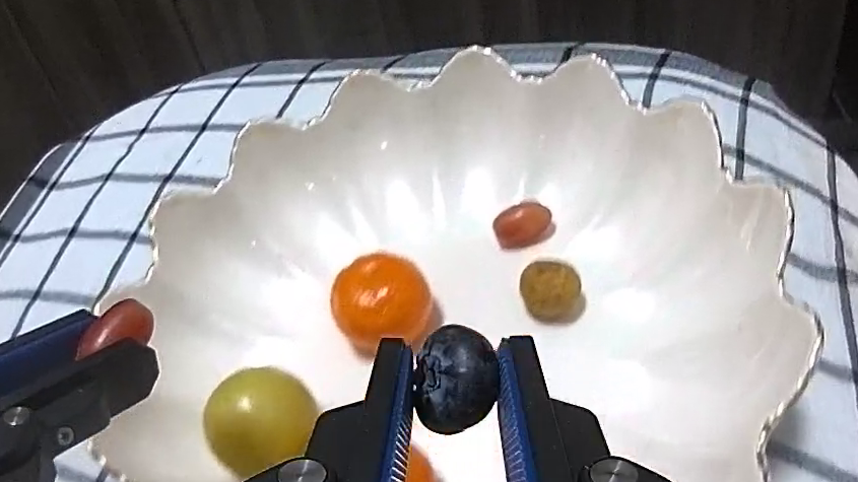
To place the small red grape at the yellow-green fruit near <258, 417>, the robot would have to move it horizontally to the left in the image.
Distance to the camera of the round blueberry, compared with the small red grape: closer.
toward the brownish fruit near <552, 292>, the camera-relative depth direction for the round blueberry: farther
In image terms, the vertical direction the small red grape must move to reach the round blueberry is down.
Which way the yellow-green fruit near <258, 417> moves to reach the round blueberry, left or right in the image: right.
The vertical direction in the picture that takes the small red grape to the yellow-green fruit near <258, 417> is down.
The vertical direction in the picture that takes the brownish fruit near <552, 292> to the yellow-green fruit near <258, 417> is down.
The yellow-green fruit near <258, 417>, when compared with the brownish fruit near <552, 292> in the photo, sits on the left.
